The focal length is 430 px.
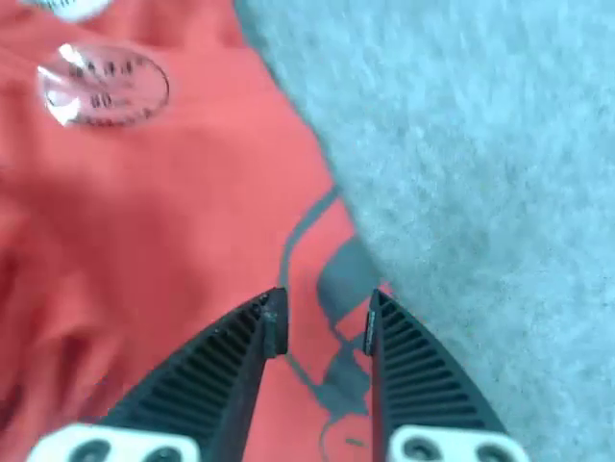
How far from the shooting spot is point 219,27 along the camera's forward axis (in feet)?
0.507

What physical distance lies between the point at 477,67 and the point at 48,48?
159 millimetres

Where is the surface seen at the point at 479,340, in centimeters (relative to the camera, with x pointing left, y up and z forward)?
(-7.1, -4.7, 18.8)

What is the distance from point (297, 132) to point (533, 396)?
15.7 centimetres

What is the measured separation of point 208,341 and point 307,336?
68 mm

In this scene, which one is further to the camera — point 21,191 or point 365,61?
point 365,61

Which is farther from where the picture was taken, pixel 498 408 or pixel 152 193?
pixel 498 408

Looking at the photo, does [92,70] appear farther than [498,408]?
No

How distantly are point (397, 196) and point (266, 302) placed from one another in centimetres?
7.7

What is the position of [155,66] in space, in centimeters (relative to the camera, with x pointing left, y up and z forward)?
(5.6, 5.7, 15.0)

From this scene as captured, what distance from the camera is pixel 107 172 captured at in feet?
0.487

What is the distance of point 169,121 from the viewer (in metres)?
0.153

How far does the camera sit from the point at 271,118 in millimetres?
161

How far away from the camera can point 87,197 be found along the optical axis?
14.8 cm

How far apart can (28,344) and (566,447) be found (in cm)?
22.8

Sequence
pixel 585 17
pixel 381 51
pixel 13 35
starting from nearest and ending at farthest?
pixel 13 35, pixel 381 51, pixel 585 17

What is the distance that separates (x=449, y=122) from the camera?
0.178 metres

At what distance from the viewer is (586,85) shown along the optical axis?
0.635 ft

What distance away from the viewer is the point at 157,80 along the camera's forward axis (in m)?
0.150

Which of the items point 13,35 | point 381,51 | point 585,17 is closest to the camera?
point 13,35

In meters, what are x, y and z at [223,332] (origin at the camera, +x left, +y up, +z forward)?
(0.024, -0.025, 0.109)

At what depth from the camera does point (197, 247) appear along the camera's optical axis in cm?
15.8

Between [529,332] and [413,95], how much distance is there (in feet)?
0.380
